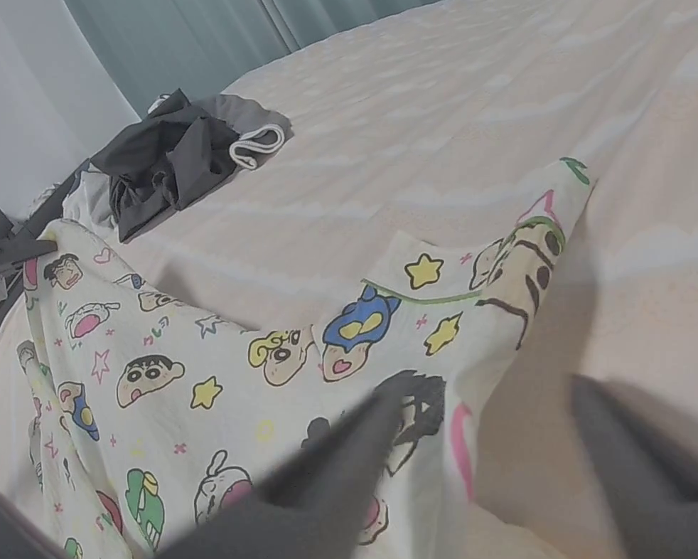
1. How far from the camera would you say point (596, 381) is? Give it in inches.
3.6 in
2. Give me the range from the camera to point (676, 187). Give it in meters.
0.081 m
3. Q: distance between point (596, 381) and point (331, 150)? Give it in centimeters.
39.5 cm
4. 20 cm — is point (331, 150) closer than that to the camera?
Nope
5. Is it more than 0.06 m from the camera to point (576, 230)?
Yep
